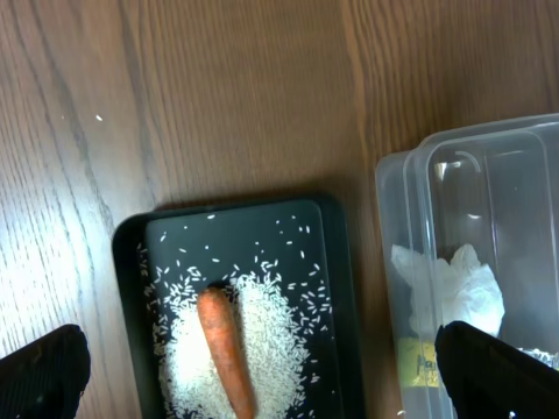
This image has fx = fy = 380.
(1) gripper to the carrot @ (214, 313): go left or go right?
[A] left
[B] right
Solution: A
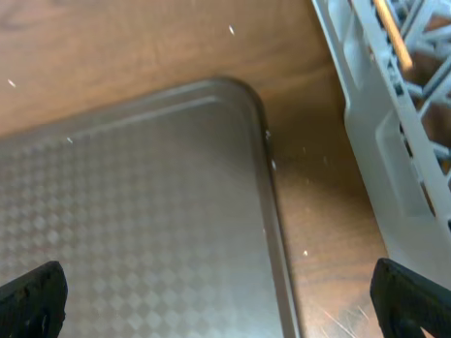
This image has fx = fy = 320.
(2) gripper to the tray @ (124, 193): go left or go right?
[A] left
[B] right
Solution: A
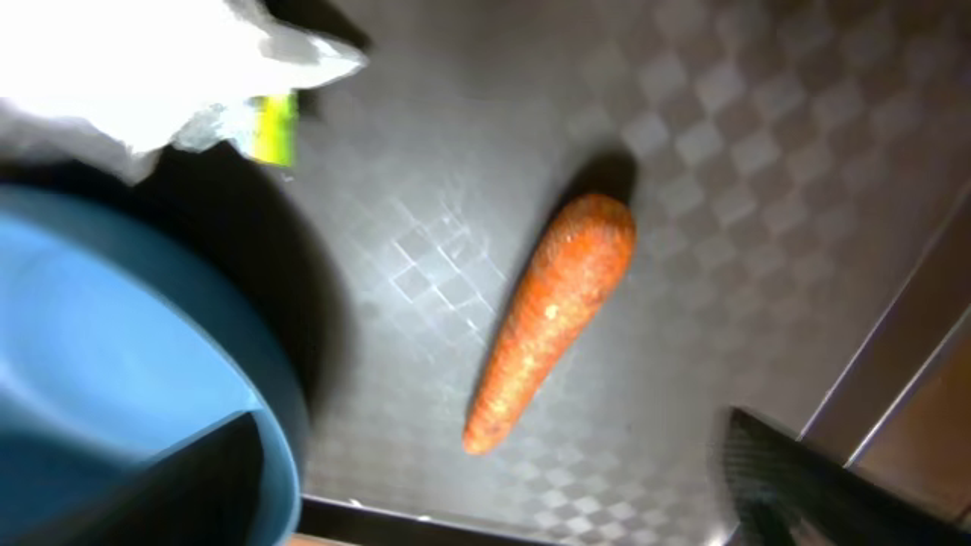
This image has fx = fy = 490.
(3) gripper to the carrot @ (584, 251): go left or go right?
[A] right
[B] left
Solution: A
